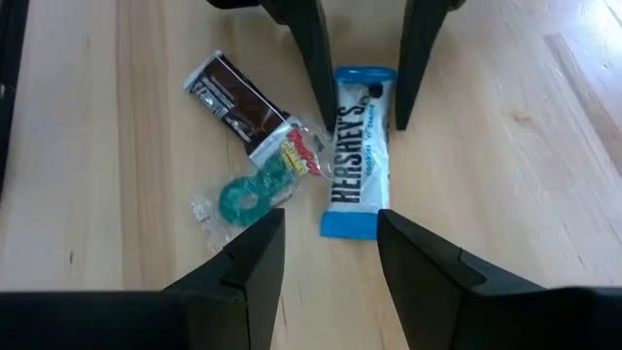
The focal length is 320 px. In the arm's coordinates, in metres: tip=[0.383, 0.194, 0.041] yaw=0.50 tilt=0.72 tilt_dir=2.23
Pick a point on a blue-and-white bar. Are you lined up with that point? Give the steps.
Blue-and-white bar: at (359, 161)
Going straight down, the gripper lands at: (343, 246)
Offset right in the image: about 0.009 m
Offset up in the image: about 0.037 m
Image right, in the arm's axes = (cos(yaw), sin(yaw)) = (cos(0.50), sin(0.50)) = (0.878, 0.479)
Image up, in the arm's axes = (-sin(yaw), cos(yaw)) = (-0.479, 0.878)
Move = offset right * image right + offset up * image up = 0.009 * (0.878, 0.479) + 0.037 * (-0.479, 0.878) = (-0.010, 0.037) m
Goal = tip + move = (0.383, 0.194) + (-0.010, 0.037) = (0.373, 0.231) m
Distance to move = sqrt((-0.010)^2 + 0.037^2) = 0.038 m
Lined up (within 0.02 m)? 0.038 >= 0.02, so no
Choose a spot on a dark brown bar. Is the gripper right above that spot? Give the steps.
Dark brown bar: at (236, 102)
Going straight down, the gripper lands at: (343, 246)
Offset right in the image: about -0.054 m
Offset up in the image: about 0.074 m
Image right, in the arm's axes = (cos(yaw), sin(yaw)) = (cos(0.50), sin(0.50)) = (0.878, 0.479)
Image up, in the arm's axes = (-sin(yaw), cos(yaw)) = (-0.479, 0.878)
Move = offset right * image right + offset up * image up = -0.054 * (0.878, 0.479) + 0.074 * (-0.479, 0.878) = (-0.083, 0.039) m
Goal = tip + move = (0.383, 0.194) + (-0.083, 0.039) = (0.300, 0.233) m
Distance to move = sqrt((-0.083)^2 + 0.039^2) = 0.092 m
Lined up (within 0.02 m)? 0.092 >= 0.02, so no
